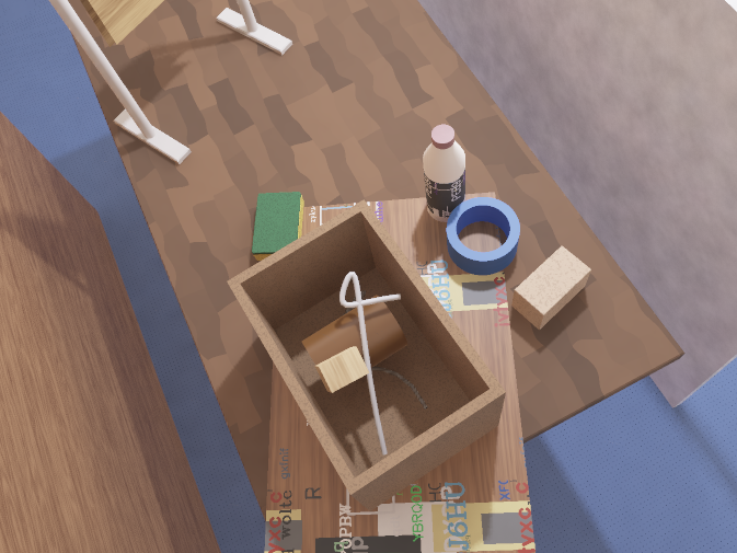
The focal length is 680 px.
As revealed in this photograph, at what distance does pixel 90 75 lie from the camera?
124.6cm

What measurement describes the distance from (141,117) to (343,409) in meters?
0.582

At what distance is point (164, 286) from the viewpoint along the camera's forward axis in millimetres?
1768

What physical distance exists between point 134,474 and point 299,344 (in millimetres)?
480

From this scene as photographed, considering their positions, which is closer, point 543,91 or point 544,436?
point 543,91

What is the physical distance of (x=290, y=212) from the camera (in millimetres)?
1034

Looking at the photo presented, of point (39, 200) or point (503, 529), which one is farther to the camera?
point (39, 200)

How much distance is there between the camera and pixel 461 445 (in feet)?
2.793

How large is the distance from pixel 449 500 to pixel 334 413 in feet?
0.622

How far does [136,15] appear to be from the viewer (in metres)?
0.989

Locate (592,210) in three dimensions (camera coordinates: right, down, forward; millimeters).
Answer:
(463, -135, 1391)

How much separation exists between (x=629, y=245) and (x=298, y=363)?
72.8 cm

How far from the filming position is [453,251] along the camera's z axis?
37.86 inches

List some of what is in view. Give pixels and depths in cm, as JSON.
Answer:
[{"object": "block", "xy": [342, 369], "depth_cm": 80.0}, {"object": "bottle", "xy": [444, 173], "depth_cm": 90.9}, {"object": "box", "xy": [550, 287], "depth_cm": 90.2}]

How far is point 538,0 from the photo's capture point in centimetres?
120.0

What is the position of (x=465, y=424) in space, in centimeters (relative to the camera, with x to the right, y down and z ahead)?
(10.9, 16.6, 75.7)

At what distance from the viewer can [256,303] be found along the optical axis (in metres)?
0.896

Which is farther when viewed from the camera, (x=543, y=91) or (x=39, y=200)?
(x=39, y=200)
